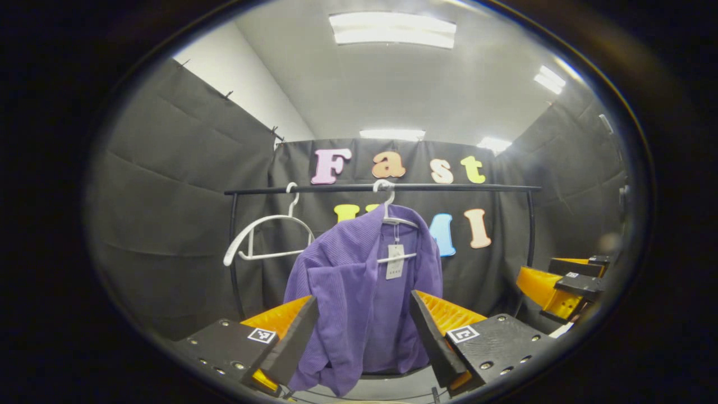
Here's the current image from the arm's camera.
In this image, the depth of the spot at pixel (208, 209) is roughly 724 mm.
The spot at pixel (403, 113) lies at roughly 2441 mm from the camera.
From where the picture was taken, the spot at pixel (339, 211) is about 1147 mm away.
The spot at pixel (286, 269) lies at a distance from the spot at pixel (208, 209) of about 631 mm.
